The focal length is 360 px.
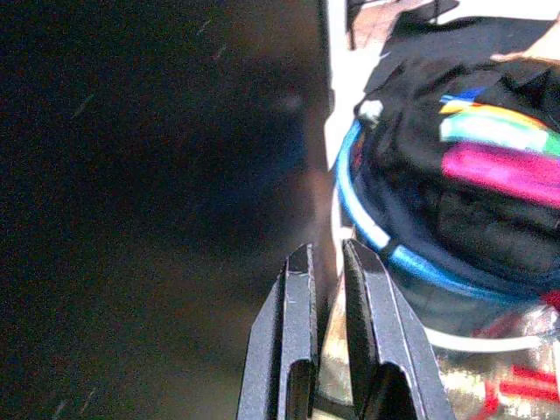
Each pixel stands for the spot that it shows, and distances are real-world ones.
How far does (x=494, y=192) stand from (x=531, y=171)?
31 millimetres

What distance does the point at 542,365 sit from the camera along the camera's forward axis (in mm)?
520

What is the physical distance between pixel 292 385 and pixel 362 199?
34.5cm

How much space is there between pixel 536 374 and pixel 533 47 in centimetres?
96.1

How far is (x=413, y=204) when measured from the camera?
0.346m

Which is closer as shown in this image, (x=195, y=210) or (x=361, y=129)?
(x=195, y=210)

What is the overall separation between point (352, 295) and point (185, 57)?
0.165 metres

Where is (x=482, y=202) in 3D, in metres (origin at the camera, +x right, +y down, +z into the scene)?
(0.167, -0.008, 0.299)

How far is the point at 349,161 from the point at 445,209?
13.9 cm

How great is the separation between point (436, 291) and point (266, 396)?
36.6 cm

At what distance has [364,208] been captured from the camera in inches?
15.42

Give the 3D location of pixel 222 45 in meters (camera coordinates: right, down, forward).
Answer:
(-0.039, -0.107, 0.228)

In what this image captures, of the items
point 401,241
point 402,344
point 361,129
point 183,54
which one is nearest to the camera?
point 402,344

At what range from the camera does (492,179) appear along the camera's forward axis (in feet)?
0.956

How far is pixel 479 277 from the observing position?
0.999 feet

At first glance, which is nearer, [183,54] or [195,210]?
[183,54]

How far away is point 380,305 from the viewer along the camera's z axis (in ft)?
0.255

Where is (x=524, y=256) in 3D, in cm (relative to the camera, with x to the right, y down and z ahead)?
(18.5, 3.4, 27.4)

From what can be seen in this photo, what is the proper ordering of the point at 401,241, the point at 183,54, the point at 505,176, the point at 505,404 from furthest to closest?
the point at 505,404, the point at 401,241, the point at 505,176, the point at 183,54

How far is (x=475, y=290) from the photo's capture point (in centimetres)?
31.4

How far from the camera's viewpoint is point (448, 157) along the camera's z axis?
12.34 inches

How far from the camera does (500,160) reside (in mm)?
297

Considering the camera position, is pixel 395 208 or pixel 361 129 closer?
pixel 395 208
